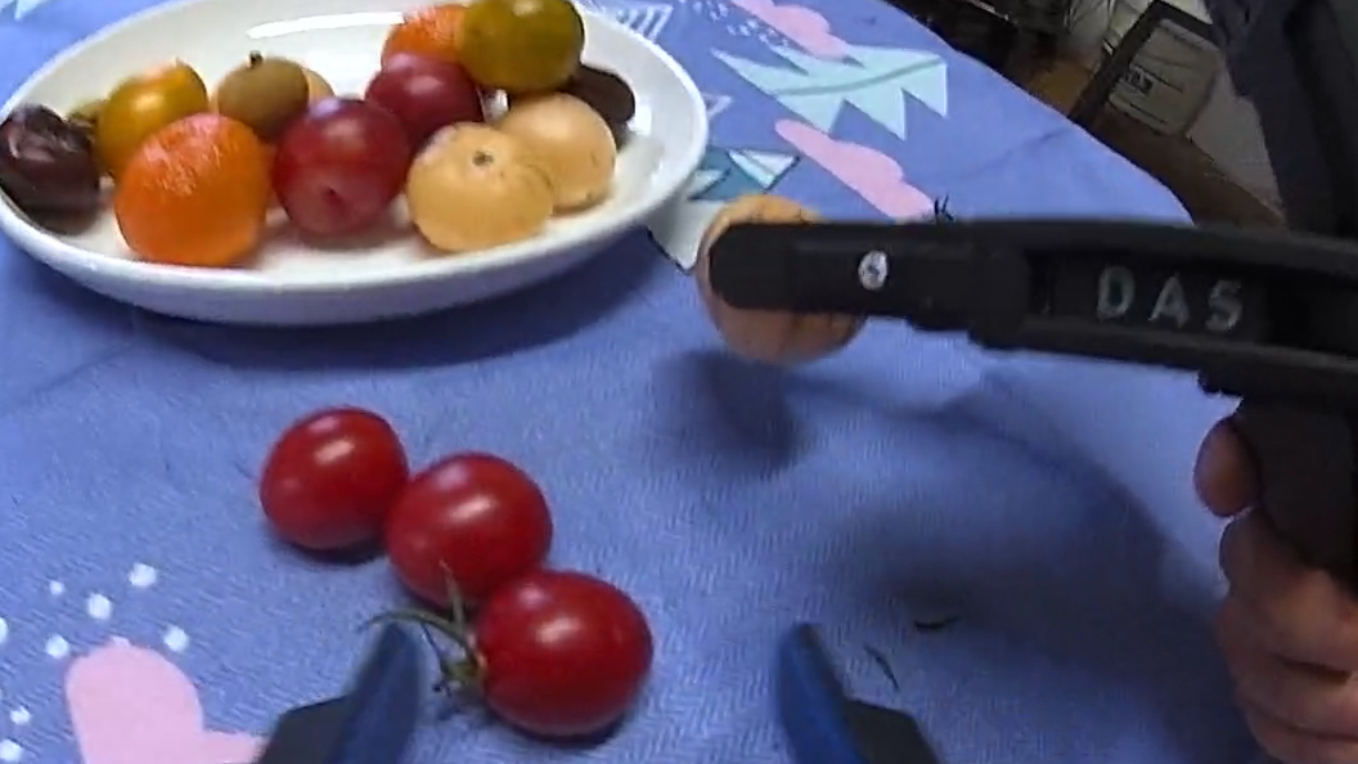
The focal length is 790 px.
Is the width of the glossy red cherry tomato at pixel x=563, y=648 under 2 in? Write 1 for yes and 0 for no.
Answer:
1
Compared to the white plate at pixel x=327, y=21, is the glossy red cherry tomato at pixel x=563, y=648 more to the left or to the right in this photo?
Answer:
Right
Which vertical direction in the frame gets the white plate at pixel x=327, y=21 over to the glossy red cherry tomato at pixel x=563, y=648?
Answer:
Down
